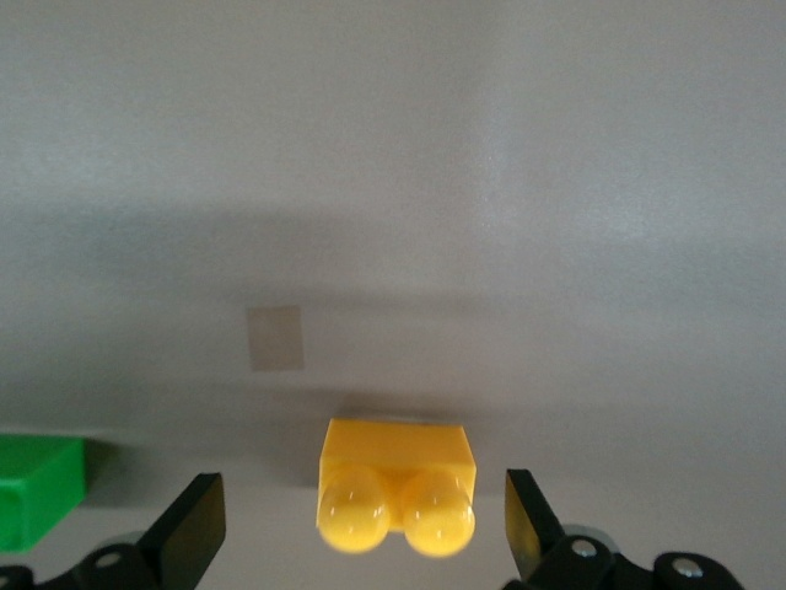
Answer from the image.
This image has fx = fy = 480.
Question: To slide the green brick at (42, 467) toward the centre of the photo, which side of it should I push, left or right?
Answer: left

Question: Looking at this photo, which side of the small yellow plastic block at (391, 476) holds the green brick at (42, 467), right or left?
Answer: left

